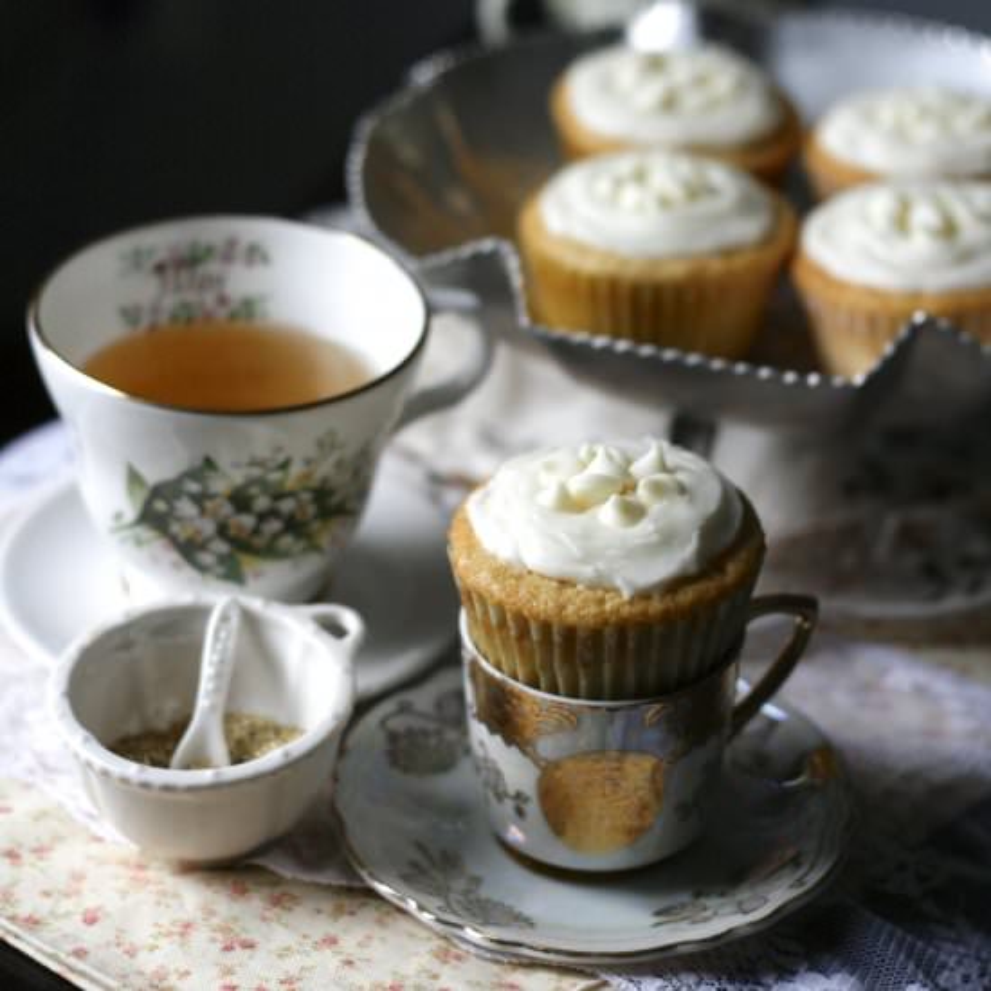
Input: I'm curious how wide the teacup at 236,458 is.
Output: Approximately 9.4 cm.
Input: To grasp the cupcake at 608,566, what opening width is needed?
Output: Maybe 6.5 cm.
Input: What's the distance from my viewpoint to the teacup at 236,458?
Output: I'd estimate 58.3 cm.
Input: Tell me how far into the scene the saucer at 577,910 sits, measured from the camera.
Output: 53.7 cm.
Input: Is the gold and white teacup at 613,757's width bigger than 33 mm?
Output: yes
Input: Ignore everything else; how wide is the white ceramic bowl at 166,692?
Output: Somewhere near 6.5 cm.
